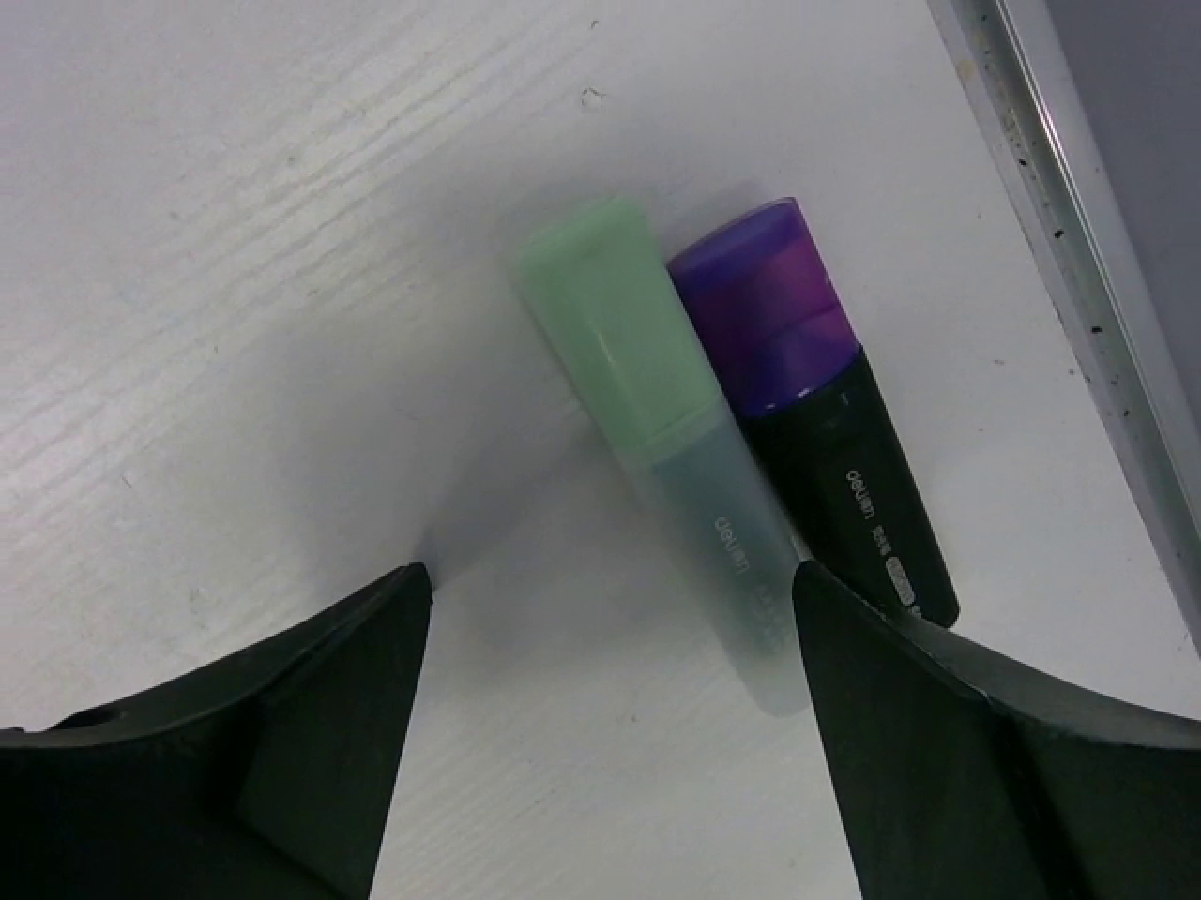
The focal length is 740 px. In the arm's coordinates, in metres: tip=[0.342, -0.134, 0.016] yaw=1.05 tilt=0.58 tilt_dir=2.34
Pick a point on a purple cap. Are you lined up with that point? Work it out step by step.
Purple cap: at (768, 300)
Where the gripper would land: (601, 533)
Gap right in the picture ≈ 0.028 m
Gap up in the picture ≈ 0.050 m
Picture right, in the arm's axes = (cos(yaw), sin(yaw)) = (cos(1.05), sin(1.05)) = (0.498, 0.867)
Picture up, in the arm's axes = (-sin(yaw), cos(yaw)) = (-0.867, 0.498)
Move = gap right × picture right + gap up × picture up = 0.028 × (0.498, 0.867) + 0.050 × (-0.867, 0.498) = (-0.029, 0.049) m
Target = tip + move = (0.342, -0.134) + (-0.029, 0.049) = (0.313, -0.085) m
Length of the move = √((-0.029)² + 0.049²) = 0.057 m
Lined up (within 0.02 m)? 0.057 ≥ 0.02, so no
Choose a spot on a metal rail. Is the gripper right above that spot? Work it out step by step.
Metal rail: at (1051, 225)
Where the gripper would land: (601, 533)
Gap right in the picture ≈ 0.106 m
Gap up in the picture ≈ 0.062 m
Picture right, in the arm's axes = (cos(yaw), sin(yaw)) = (cos(1.05), sin(1.05)) = (0.498, 0.867)
Picture up, in the arm's axes = (-sin(yaw), cos(yaw)) = (-0.867, 0.498)
Move = gap right × picture right + gap up × picture up = 0.106 × (0.498, 0.867) + 0.062 × (-0.867, 0.498) = (-0.001, 0.123) m
Target = tip + move = (0.342, -0.134) + (-0.001, 0.123) = (0.341, -0.011) m
Length of the move = √((-0.001)² + 0.123²) = 0.123 m
Lined up (within 0.02 m)? 0.123 ≥ 0.02, so no
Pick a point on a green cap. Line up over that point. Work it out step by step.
Green cap: at (610, 319)
Where the gripper would land: (601, 533)
Gap right in the picture ≈ 0.000 m
Gap up in the picture ≈ 0.047 m
Picture right, in the arm's axes = (cos(yaw), sin(yaw)) = (cos(1.05), sin(1.05)) = (0.498, 0.867)
Picture up, in the arm's axes = (-sin(yaw), cos(yaw)) = (-0.867, 0.498)
Move = gap right × picture right + gap up × picture up = 0.000 × (0.498, 0.867) + 0.047 × (-0.867, 0.498) = (-0.041, 0.023) m
Target = tip + move = (0.342, -0.134) + (-0.041, 0.023) = (0.301, -0.111) m
Length of the move = √((-0.041)² + 0.023²) = 0.047 m
Lined up to begin with (within 0.02 m)? 0.047 ≥ 0.02, so no
